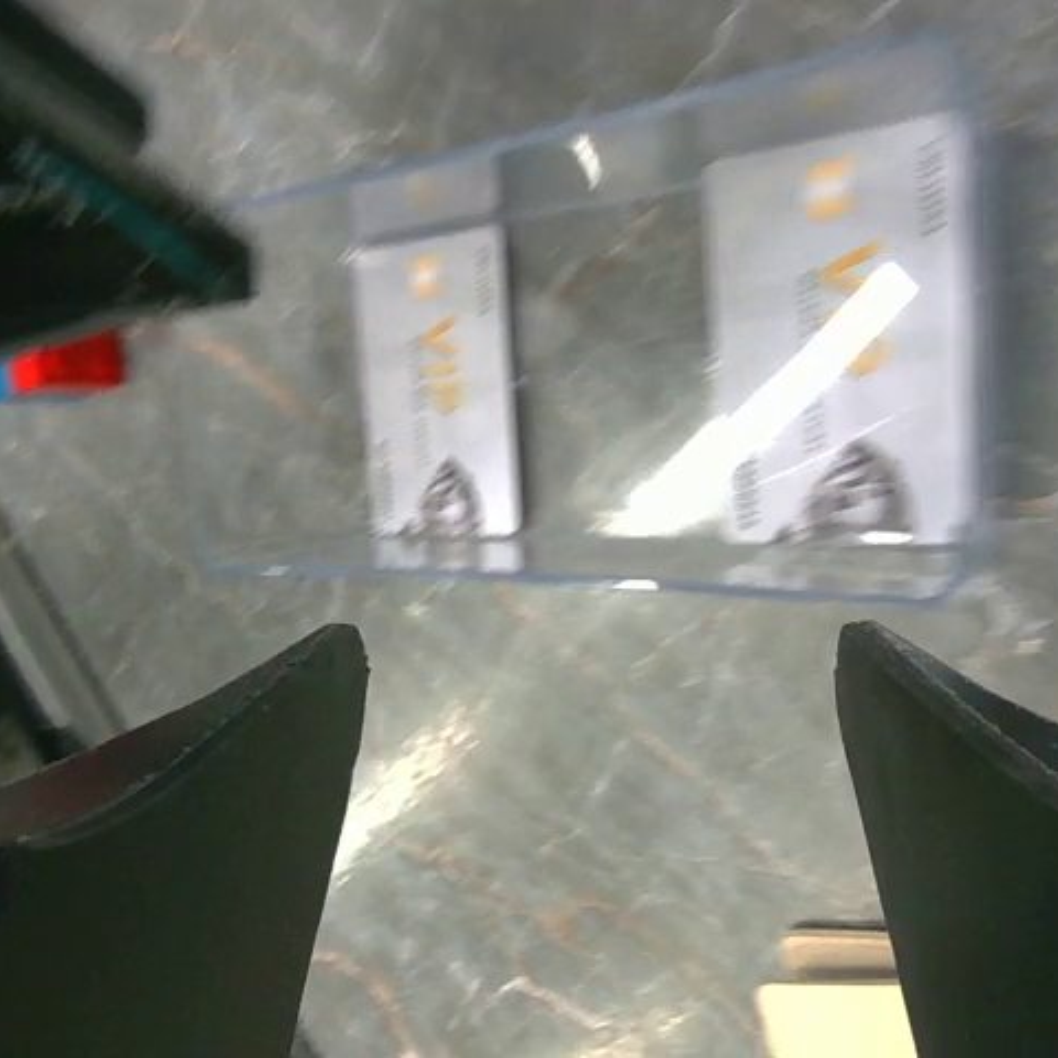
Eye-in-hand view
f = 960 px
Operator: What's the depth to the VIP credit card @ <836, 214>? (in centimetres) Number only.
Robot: 19.9
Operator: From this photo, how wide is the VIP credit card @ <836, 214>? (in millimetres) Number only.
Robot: 55
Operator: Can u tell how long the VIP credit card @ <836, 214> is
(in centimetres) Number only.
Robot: 8.7
